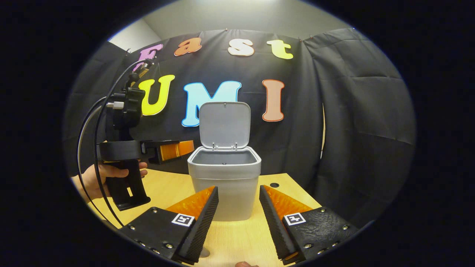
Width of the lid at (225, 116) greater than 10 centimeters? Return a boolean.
true
